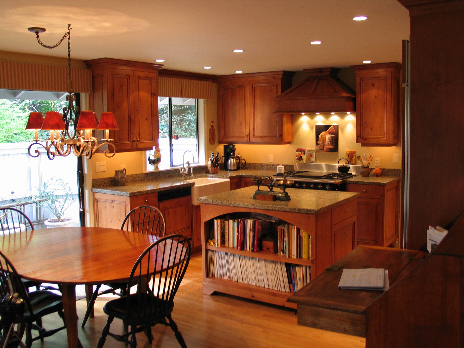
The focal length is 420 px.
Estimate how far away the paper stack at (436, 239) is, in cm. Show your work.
Edges: (446, 229), (428, 252)
Physical size ≈ 16.5 cm
Apparent size = √((446 − 428)² + (252 − 229)²) = 29 px
Distance from the camera = focal length × physical size ÷ apparent size = 420 × 16.5 ÷ 29 = 239.0 cm
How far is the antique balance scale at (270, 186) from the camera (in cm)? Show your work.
Edges: (250, 178), (292, 181)
Physical size ≈ 37.9 cm
Apparent size = √((292 − 250)² + (181 − 178)²) = 42 px
Distance from the camera = focal length × physical size ÷ apparent size = 420 × 37.9 ÷ 42 = 379.0 cm
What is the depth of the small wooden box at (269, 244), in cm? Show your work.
Edges: (270, 235), (270, 252)
Physical size ≈ 14.6 cm
Apparent size = 252 − 235 = 17 px
Distance from the camera = focal length × physical size ÷ apparent size = 420 × 14.6 ÷ 17 = 360.7 cm
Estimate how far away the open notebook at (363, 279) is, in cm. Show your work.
Edges: (340, 278), (388, 279)
Physical size ≈ 23.4 cm
Apparent size = √((388 − 340)² + (279 − 278)²) = 48 px
Distance from the camera = focal length × physical size ÷ apparent size = 420 × 23.4 ÷ 48 = 204.8 cm
